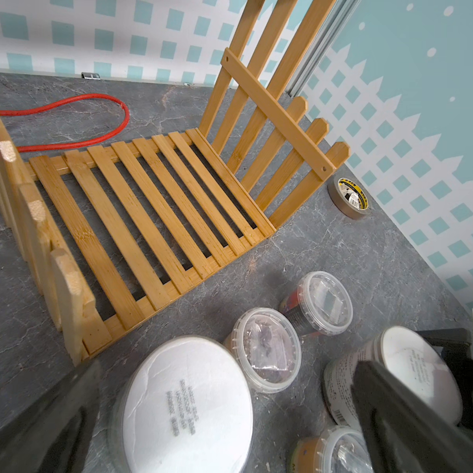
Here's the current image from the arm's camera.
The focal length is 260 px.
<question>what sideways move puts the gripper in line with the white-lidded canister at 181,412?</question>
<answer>Relative to the jaws, the side-to-side position of the white-lidded canister at 181,412 is 2.5cm left.</answer>
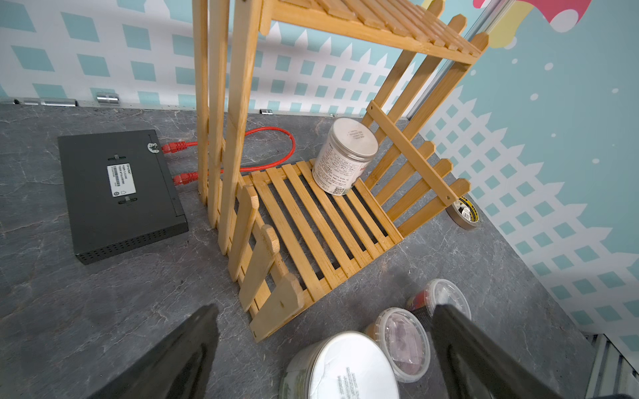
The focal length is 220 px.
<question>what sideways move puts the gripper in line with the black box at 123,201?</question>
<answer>Relative to the jaws, the side-to-side position of the black box at 123,201 is 23.3cm left.</answer>
